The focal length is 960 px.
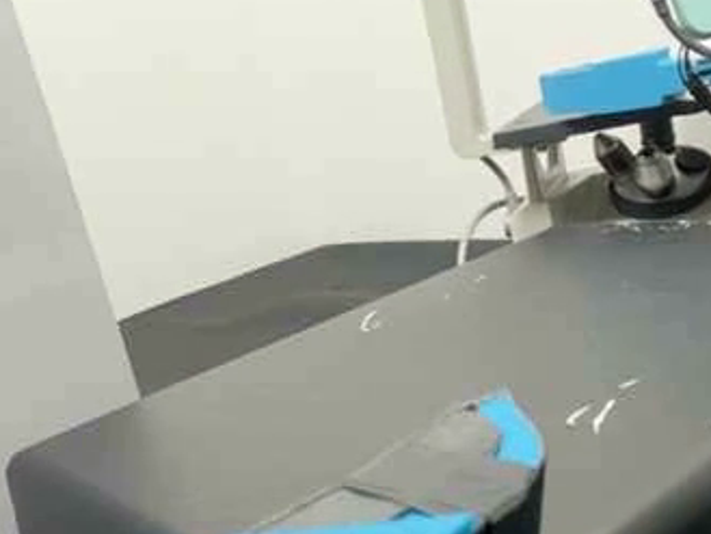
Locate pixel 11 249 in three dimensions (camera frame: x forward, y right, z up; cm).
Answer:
(40.1, -14.1, 0.7)

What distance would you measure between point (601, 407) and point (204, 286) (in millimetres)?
962

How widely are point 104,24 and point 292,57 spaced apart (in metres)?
0.229

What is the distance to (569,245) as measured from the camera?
493mm

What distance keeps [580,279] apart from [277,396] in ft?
0.486

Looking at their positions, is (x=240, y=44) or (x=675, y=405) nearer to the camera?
(x=675, y=405)

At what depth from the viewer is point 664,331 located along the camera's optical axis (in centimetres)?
33.1

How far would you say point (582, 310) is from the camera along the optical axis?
0.378m

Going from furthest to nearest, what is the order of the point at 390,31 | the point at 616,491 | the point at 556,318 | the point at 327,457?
the point at 390,31 → the point at 556,318 → the point at 327,457 → the point at 616,491

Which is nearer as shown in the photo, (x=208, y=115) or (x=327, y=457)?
(x=327, y=457)

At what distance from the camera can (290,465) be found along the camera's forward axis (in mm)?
295

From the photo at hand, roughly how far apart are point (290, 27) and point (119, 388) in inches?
33.78

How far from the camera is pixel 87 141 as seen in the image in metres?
1.116

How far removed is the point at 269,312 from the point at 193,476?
665 millimetres

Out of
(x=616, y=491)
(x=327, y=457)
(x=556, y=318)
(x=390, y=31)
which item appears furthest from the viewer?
(x=390, y=31)

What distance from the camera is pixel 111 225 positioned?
1.133m

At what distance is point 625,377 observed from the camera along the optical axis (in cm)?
30.0

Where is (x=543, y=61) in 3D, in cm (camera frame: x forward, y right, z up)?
(99.4, 19.1, 20.8)

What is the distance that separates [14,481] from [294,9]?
3.028 feet

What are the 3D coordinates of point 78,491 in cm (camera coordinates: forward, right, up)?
(32.3, -9.3, -7.6)

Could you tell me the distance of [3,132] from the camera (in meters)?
0.405

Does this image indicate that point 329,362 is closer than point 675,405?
No

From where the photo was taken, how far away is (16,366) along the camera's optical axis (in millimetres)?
397
